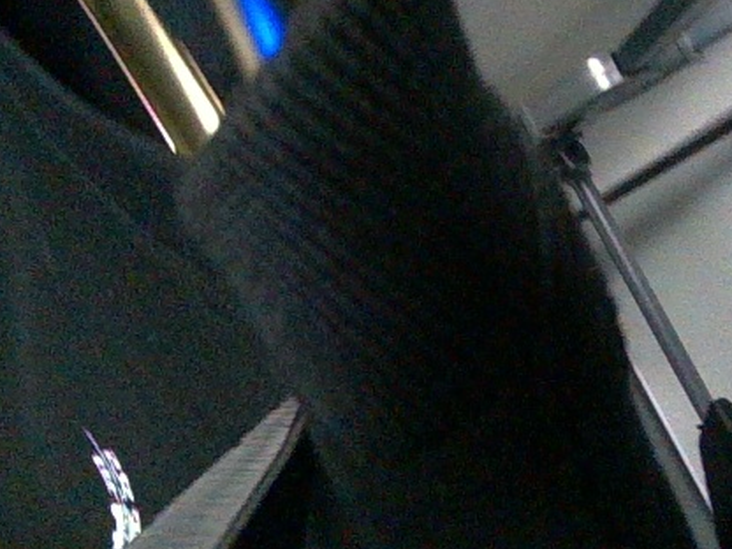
The distance from the camera to the point at [400, 224] is 6.5 cm.
The point at [377, 233] has a depth from the camera of 6.5 cm.
As the crow flies, the point at [541, 409] to the point at [292, 264] is 2.8 cm.
In camera coordinates, the point at [344, 234] has a depth of 6.5 cm.
